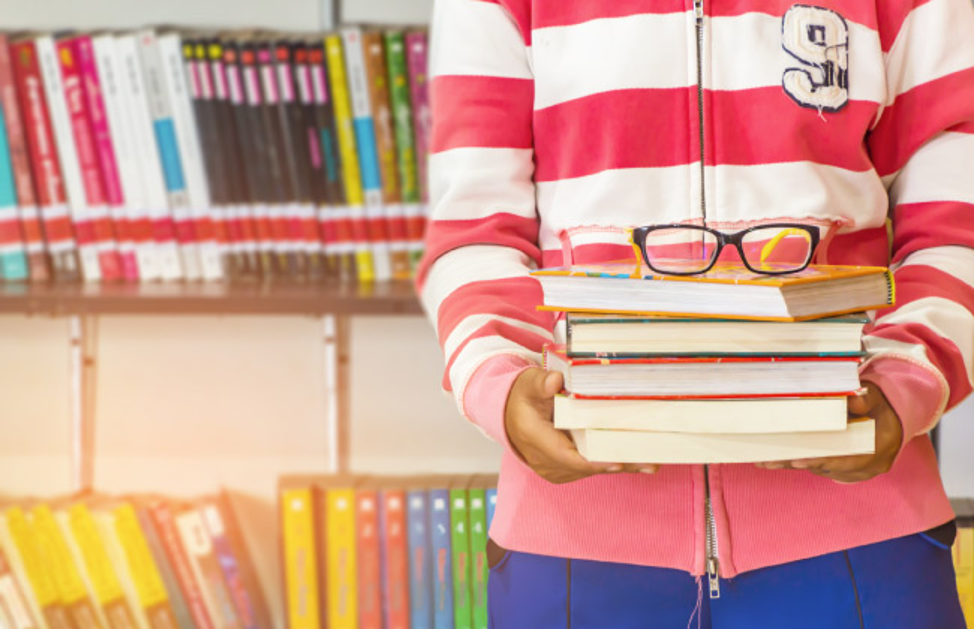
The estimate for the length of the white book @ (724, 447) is 0.2 meters.
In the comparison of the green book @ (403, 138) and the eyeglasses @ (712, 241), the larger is the green book.
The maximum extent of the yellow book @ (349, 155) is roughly 0.3 meters.
